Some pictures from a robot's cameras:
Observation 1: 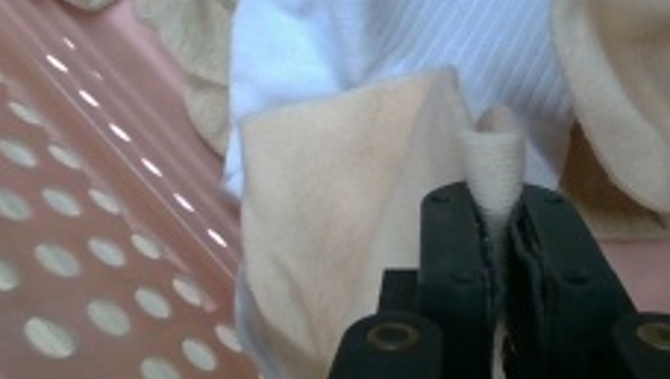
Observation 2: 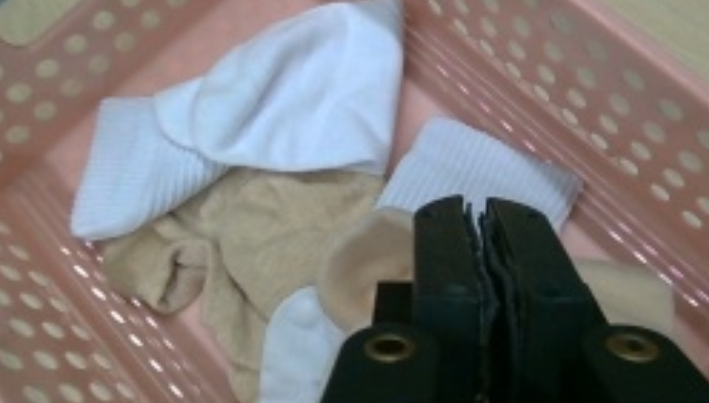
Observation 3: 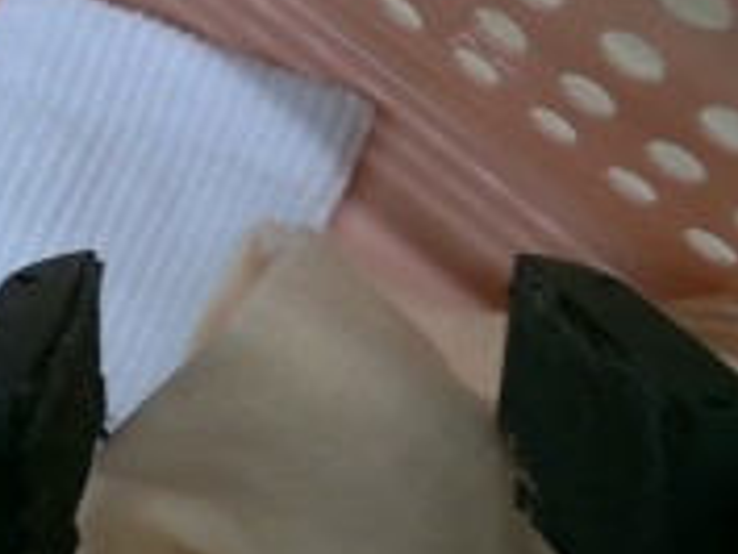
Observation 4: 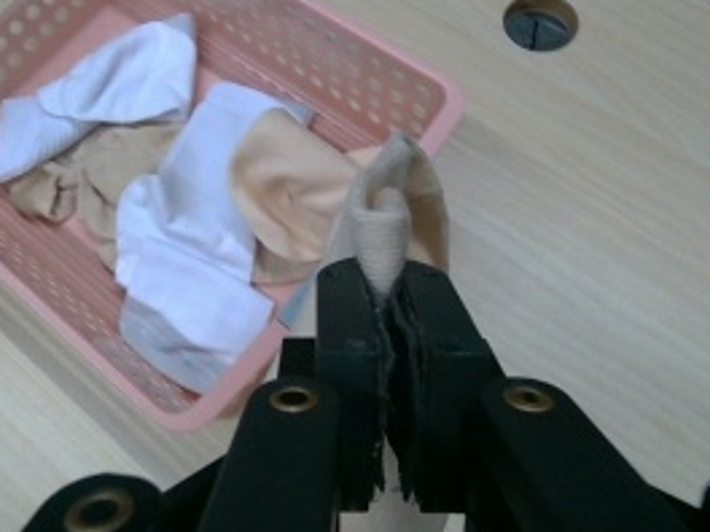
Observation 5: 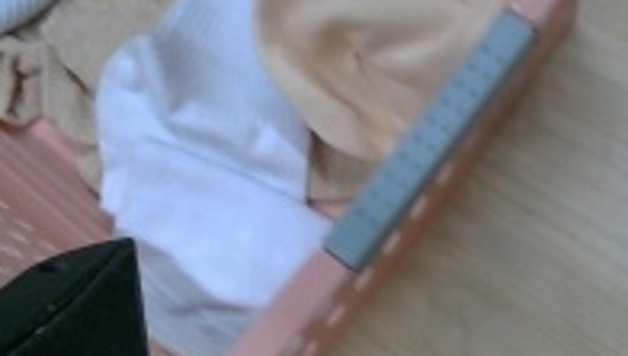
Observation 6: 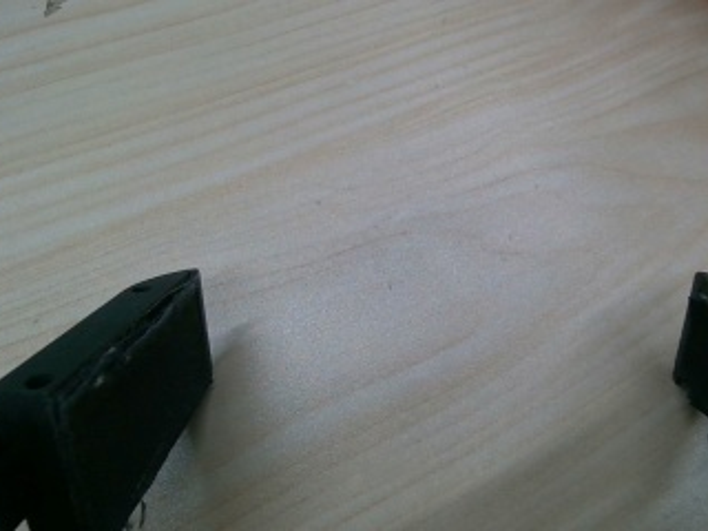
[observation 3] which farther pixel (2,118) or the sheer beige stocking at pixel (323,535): pixel (2,118)
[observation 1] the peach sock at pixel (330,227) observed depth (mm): 127
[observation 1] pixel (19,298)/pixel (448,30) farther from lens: pixel (448,30)
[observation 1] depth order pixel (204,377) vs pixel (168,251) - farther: pixel (168,251)
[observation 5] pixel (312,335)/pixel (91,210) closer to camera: pixel (312,335)
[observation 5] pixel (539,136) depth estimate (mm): 251
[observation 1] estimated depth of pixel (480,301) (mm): 76
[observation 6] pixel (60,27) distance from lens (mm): 155
